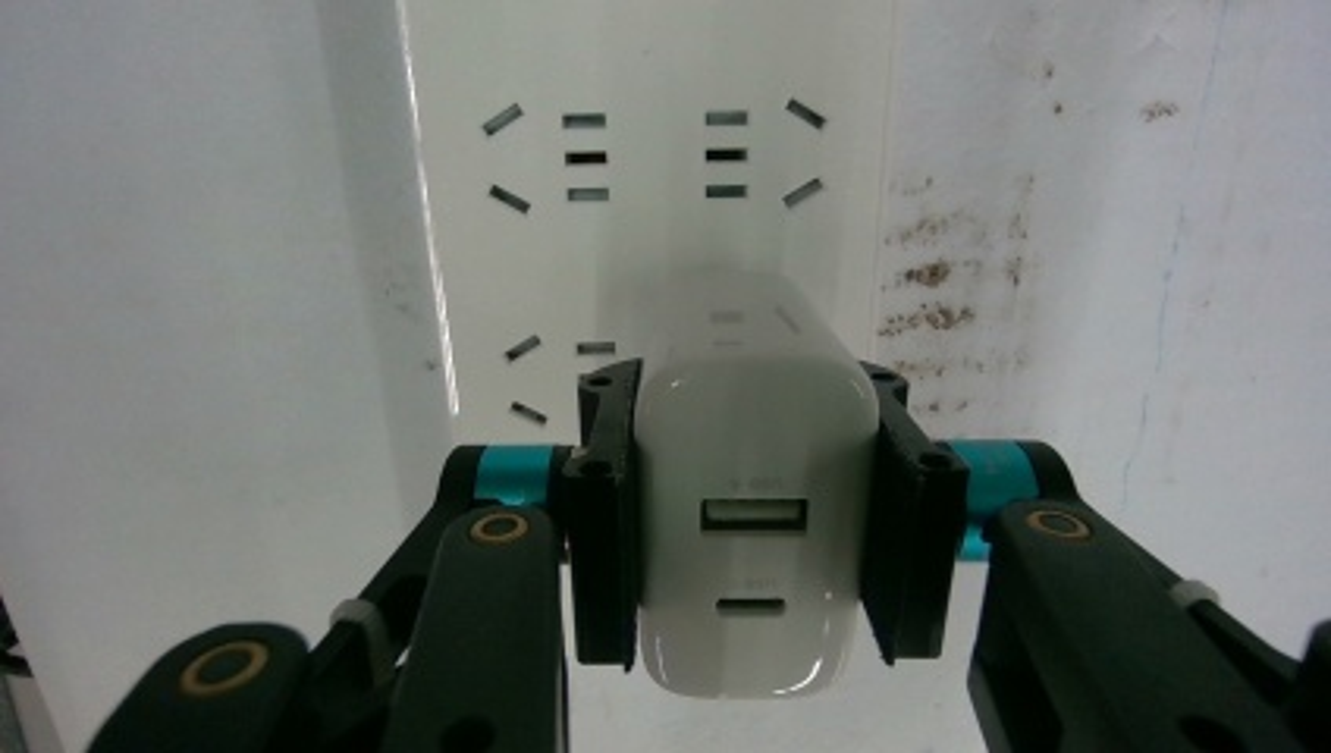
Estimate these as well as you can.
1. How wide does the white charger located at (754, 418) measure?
about 2.9 cm
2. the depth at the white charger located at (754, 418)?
about 8.4 cm
